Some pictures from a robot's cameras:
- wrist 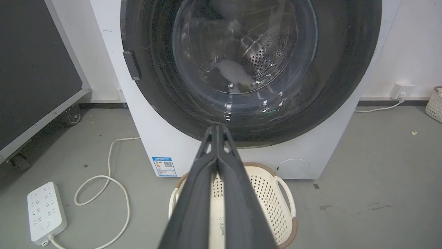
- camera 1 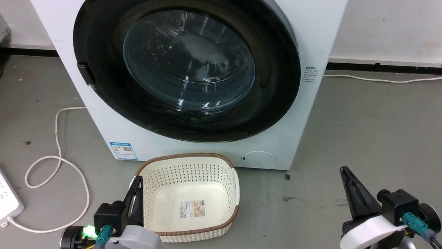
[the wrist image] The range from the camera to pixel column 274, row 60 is 402 millimetres.
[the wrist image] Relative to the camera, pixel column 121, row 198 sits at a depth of 605 millimetres.
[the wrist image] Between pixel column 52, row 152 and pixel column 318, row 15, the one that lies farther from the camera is pixel column 52, row 152.
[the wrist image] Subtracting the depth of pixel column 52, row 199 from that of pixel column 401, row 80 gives 322 millimetres.
